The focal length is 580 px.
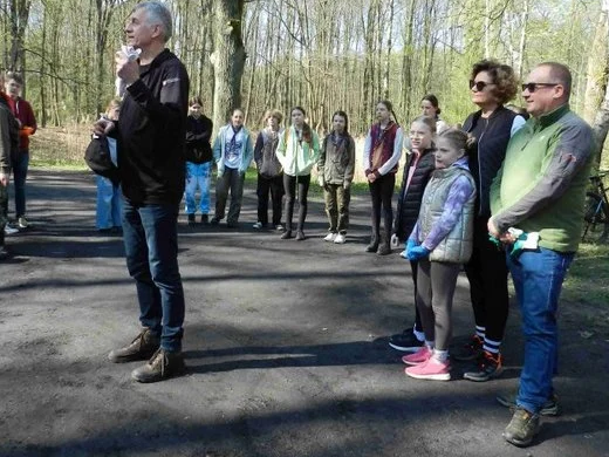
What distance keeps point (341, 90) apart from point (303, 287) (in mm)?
29026

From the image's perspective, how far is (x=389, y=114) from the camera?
793 centimetres

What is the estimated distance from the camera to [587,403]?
3.81 meters

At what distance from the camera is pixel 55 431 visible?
123 inches

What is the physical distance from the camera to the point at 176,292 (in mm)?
3728

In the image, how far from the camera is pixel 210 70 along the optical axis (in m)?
35.2

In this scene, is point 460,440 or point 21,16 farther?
point 21,16

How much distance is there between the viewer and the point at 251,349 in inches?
174

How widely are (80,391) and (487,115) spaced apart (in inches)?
136

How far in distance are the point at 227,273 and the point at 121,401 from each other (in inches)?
124

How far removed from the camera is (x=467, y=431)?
337 centimetres

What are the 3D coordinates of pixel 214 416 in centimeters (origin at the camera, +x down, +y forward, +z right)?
(107, 337, -51)

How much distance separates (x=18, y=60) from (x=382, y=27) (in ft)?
62.9

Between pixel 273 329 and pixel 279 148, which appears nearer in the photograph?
pixel 273 329

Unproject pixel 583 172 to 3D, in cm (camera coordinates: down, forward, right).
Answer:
(-31, 324, 153)

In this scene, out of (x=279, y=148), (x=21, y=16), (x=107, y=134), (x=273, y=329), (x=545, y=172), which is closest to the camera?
(x=545, y=172)

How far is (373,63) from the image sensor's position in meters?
33.3

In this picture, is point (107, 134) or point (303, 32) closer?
point (107, 134)

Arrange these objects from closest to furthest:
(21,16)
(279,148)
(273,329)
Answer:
1. (273,329)
2. (279,148)
3. (21,16)

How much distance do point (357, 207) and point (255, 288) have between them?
21.6ft

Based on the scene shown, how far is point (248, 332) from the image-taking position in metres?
4.78

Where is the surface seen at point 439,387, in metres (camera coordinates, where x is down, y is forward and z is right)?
(1.04, 3.93, 0.89)

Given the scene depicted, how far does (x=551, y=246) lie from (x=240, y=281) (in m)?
3.68
